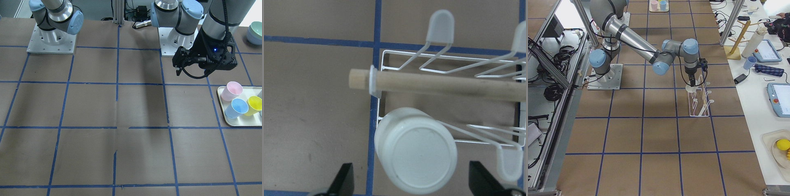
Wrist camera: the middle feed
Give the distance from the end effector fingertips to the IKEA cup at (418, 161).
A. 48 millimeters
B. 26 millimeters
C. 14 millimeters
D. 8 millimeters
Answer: B
